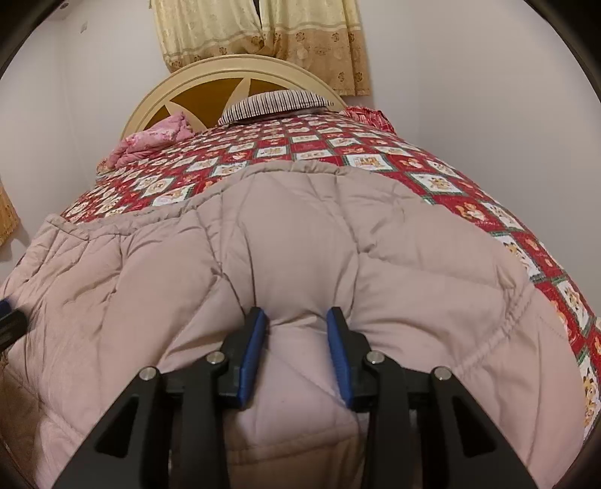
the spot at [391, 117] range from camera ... 144.1 cm.
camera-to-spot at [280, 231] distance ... 13.2 cm.
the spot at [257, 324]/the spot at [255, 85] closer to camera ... The spot at [257, 324].
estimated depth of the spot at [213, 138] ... 89.3 cm.
